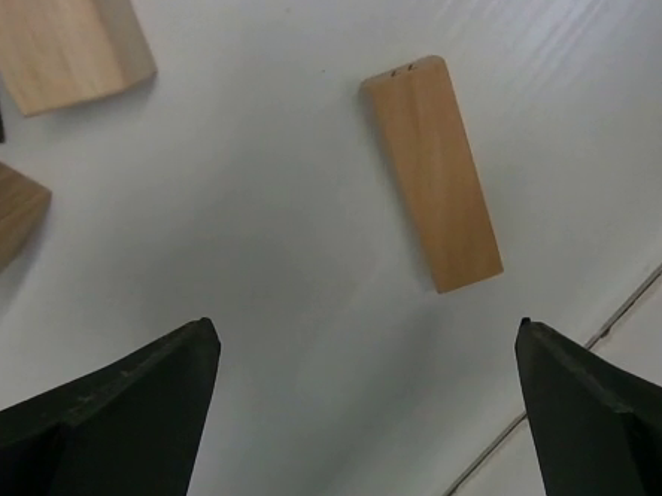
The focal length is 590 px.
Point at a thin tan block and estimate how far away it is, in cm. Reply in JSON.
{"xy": [412, 97], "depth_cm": 17.1}
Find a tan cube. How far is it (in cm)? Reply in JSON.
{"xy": [61, 35], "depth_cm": 13.9}
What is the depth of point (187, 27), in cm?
16.7
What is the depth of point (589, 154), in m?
0.20
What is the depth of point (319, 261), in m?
0.20
